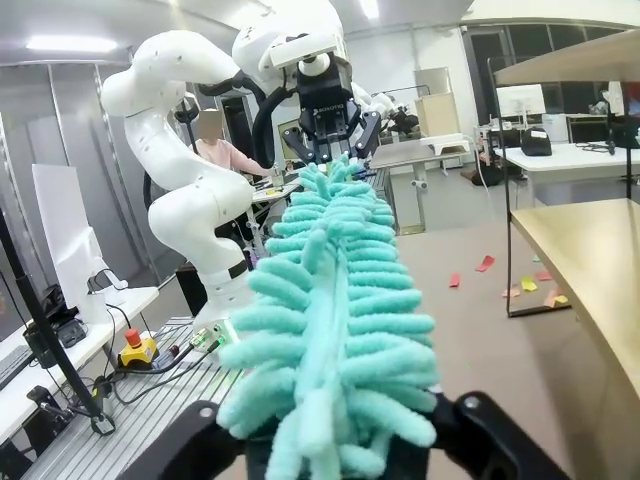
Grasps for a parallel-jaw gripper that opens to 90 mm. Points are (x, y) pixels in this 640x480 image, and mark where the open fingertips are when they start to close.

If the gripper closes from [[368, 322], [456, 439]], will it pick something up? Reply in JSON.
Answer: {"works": true}

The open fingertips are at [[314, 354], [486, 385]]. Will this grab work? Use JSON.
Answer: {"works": false, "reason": "slips"}

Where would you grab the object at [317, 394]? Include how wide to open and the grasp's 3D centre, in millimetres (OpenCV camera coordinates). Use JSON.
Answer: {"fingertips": [[368, 321], [442, 443]], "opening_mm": 48, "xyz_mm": [21, 32, 88]}

